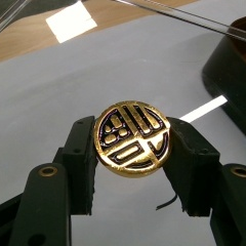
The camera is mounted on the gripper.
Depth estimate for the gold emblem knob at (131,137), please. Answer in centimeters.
9.2 centimeters
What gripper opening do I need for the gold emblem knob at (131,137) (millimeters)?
31 millimeters
